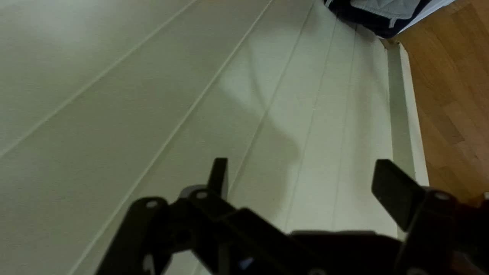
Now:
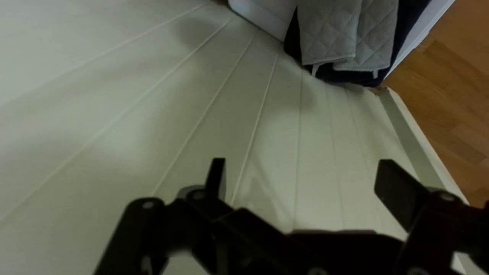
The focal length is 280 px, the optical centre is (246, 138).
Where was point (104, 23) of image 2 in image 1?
out of view
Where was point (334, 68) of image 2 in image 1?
[352, 3]
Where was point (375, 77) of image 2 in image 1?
[391, 26]
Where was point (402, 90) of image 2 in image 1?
[413, 51]
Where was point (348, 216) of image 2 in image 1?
[308, 158]
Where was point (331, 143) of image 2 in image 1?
[318, 83]
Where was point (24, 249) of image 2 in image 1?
out of view
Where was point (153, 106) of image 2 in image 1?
out of view
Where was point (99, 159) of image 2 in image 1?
[37, 19]
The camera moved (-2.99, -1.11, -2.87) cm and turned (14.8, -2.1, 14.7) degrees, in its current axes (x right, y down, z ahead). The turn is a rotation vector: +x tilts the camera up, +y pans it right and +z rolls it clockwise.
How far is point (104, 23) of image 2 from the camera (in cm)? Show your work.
Same point in image 1: out of view, so can't triangulate
Estimated depth ≈ 45.9 cm
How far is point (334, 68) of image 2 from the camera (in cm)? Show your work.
Same point in image 1: (352, 3)
Lens distortion: small
Corrected for the turn = (352, 3) rotated by (-14.8, 2.1, -14.7) degrees = (327, 61)
Disparity in x = 327 - 334 = -7 px, too small to triangulate
Estimated depth ≈ 78.6 cm
